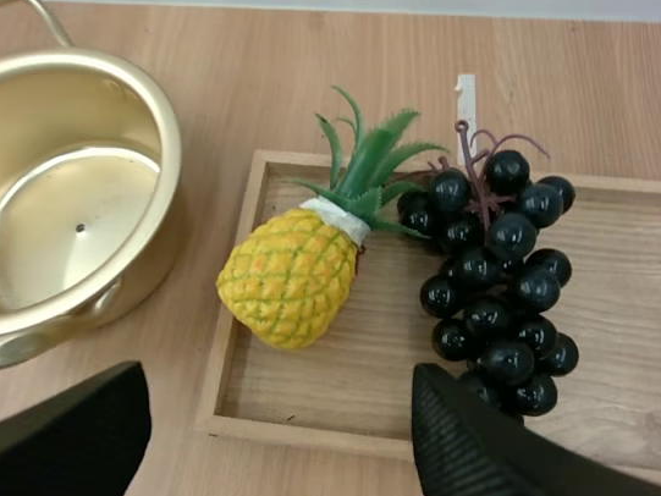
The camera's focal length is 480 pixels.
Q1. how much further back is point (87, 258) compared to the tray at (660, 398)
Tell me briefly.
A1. By about 5.2 cm.

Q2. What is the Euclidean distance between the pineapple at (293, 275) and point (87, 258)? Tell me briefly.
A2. About 15.0 cm, straight-line.

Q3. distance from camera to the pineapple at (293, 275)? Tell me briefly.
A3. 20.6 cm from the camera.

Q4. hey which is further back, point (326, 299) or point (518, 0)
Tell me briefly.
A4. Point (518, 0).

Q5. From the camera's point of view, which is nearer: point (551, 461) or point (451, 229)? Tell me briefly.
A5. Looks like point (551, 461).

